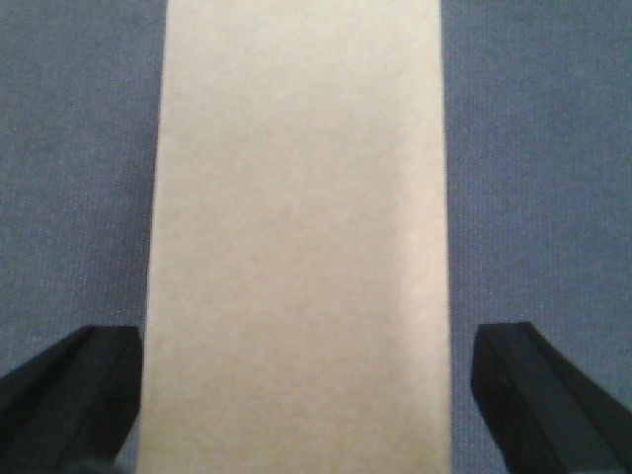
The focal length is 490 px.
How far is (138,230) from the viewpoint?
23.8 centimetres

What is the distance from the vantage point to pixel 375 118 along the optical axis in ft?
0.307

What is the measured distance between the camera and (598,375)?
23.1 cm

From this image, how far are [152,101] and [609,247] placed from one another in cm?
23.7

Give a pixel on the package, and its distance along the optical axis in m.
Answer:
[297,218], 0.092 m

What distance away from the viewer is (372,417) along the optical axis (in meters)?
0.085

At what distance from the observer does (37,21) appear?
0.254 meters

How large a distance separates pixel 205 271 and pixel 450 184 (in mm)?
171

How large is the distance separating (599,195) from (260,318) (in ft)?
0.729

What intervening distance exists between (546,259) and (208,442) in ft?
0.677

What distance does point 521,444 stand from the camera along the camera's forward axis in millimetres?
78

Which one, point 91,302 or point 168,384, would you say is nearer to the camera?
point 168,384

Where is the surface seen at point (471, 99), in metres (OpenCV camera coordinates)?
(0.084, -0.060, 0.252)

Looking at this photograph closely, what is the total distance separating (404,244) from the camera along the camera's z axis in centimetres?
8.9

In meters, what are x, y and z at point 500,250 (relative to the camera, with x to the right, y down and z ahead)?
(0.094, 0.016, 0.240)

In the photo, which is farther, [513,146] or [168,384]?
[513,146]

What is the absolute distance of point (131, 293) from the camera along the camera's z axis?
9.16 inches

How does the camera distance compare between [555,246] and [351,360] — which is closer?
[351,360]
